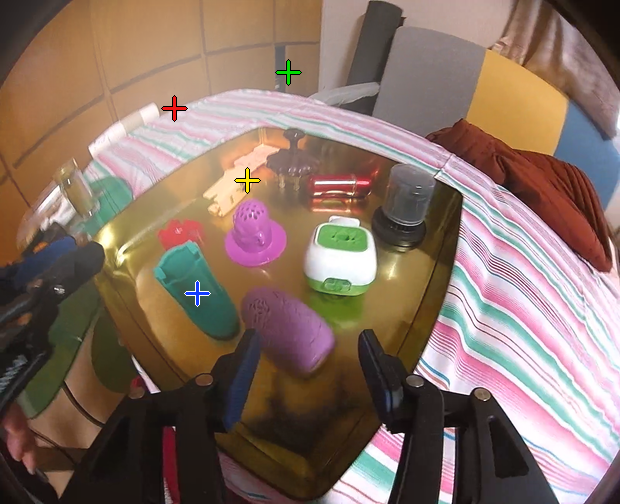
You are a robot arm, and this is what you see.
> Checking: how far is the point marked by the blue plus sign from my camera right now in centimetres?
13.9
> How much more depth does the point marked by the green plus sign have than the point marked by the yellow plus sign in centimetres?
63.2
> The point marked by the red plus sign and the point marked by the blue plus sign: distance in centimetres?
84.8
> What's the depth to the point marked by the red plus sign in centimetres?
59.7
